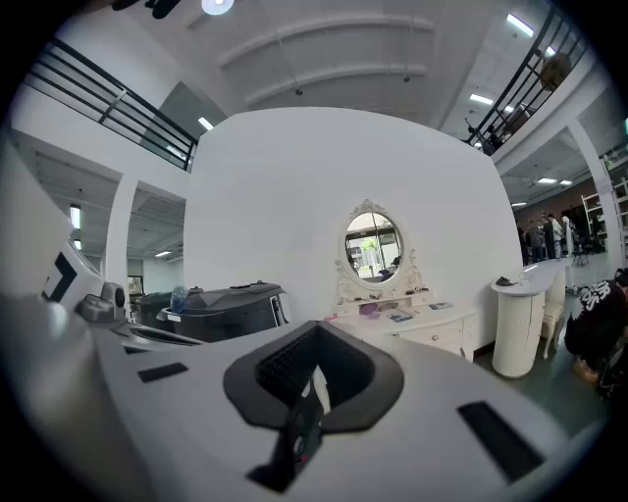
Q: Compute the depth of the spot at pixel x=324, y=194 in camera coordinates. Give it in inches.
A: approximately 47.4 inches
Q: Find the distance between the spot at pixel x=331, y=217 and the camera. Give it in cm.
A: approximately 117.8 centimeters
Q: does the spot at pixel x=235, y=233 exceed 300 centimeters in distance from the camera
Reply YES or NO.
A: NO
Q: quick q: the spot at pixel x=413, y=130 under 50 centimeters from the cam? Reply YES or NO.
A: NO
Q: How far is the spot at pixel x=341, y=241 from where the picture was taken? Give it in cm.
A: approximately 114.1 centimeters
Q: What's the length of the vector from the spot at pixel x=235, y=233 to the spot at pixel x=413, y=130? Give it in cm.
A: approximately 208.8 centimeters
